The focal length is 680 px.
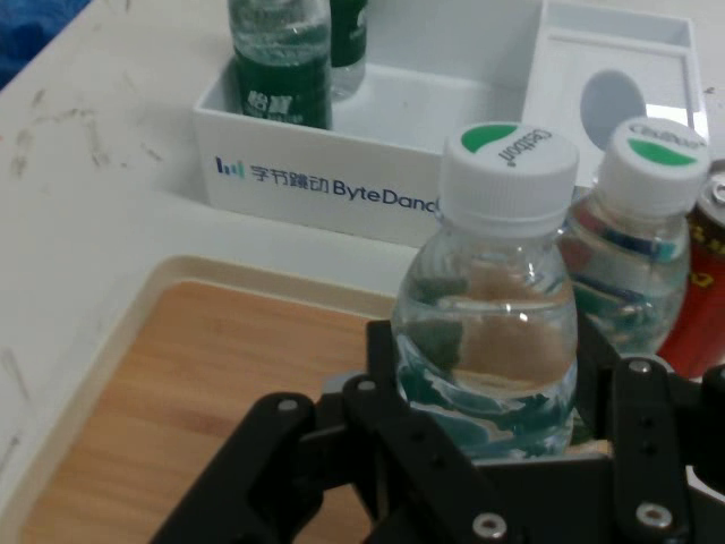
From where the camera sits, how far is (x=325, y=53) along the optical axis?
1.397ft

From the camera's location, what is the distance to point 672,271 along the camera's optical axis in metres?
0.238

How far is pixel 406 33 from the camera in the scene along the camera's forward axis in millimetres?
545

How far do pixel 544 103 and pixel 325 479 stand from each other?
34.9 centimetres

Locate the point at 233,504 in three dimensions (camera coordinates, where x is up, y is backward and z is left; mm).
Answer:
(-36, -107, 20)

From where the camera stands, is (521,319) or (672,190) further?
(672,190)

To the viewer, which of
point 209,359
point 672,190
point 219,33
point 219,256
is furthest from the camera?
point 219,33

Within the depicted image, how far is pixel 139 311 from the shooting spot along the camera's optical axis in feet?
1.243

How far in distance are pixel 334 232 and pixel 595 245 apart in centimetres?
22.1

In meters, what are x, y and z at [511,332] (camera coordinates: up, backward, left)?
(-0.014, -0.157, -0.034)

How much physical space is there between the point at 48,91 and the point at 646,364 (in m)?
0.514

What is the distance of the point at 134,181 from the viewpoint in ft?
1.517

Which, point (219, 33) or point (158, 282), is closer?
point (158, 282)

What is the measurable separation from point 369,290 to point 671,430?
276 mm

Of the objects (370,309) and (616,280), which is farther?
(370,309)

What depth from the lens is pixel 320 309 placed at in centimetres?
38.8

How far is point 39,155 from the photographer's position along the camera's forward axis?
479 mm

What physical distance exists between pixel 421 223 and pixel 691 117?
0.583 ft

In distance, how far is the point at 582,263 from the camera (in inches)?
9.50

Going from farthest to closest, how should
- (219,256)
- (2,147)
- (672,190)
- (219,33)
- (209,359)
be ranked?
(219,33), (2,147), (219,256), (209,359), (672,190)

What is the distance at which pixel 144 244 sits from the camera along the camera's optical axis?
42.3cm

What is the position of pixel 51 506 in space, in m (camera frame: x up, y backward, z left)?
(-0.105, -0.308, 0.139)

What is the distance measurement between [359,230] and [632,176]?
232 millimetres
